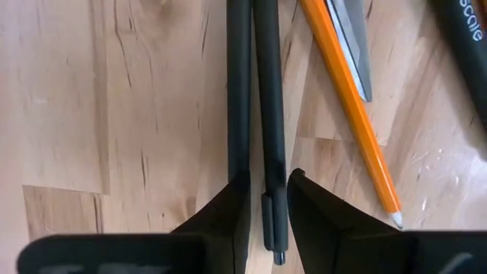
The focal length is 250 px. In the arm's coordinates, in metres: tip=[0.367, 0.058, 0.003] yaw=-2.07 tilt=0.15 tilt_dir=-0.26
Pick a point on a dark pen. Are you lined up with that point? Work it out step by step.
Dark pen: at (270, 114)
Where the gripper would land: (271, 178)
Error right in the image ≈ -0.001 m
Error up in the image ≈ 0.029 m
Image right, in the arm's axes = (cos(yaw), sin(yaw)) = (cos(-2.07), sin(-2.07)) = (-0.479, -0.878)
Image up, in the arm's axes = (-sin(yaw), cos(yaw)) = (0.878, -0.479)
Move = error right · image right + error up · image up = -0.001 · (-0.479, -0.878) + 0.029 · (0.878, -0.479) = (0.026, -0.013) m
Target = tip + move = (0.367, 0.058) + (0.026, -0.013) = (0.393, 0.045) m
Length of the move = √(0.026² + (-0.013)²) = 0.029 m
Lined up (within 0.02 m)? 0.029 ≥ 0.02, so no
